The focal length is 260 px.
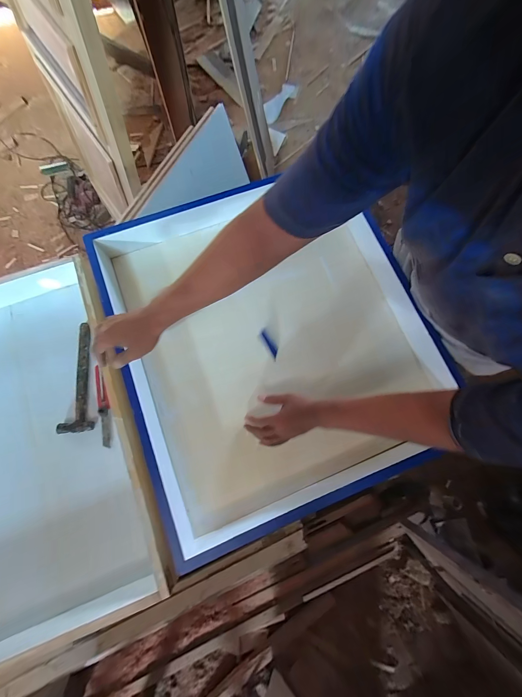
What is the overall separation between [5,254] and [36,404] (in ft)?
5.281

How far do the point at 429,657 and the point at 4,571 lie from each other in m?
1.694

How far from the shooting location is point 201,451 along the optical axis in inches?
24.08

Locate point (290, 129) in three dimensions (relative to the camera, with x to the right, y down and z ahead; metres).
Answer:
(0.205, -1.511, 1.788)

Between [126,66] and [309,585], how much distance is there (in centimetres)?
332.2

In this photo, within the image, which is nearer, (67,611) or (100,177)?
(67,611)

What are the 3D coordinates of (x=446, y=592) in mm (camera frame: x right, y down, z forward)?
(849, 1115, 1183)

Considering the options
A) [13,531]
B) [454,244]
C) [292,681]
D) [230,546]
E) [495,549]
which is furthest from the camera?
[495,549]

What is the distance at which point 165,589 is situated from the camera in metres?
0.489

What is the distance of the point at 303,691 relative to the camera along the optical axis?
43.02 inches

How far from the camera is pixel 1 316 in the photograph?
26.80 inches

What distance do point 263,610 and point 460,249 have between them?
147.8cm

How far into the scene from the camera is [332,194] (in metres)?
0.305

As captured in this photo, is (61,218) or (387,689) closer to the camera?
(387,689)

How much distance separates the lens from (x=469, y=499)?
1320 mm

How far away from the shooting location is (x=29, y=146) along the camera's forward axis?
180.0cm

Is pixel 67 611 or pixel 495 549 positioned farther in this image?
pixel 495 549

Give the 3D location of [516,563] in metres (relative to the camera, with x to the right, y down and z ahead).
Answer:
(1.196, 1.005, 1.211)

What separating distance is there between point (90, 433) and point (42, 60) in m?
1.414

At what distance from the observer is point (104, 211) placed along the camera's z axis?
5.459 feet

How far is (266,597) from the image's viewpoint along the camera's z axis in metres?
1.108

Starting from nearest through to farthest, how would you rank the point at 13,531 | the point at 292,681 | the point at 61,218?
the point at 13,531, the point at 292,681, the point at 61,218

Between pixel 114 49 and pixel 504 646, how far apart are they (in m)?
3.708
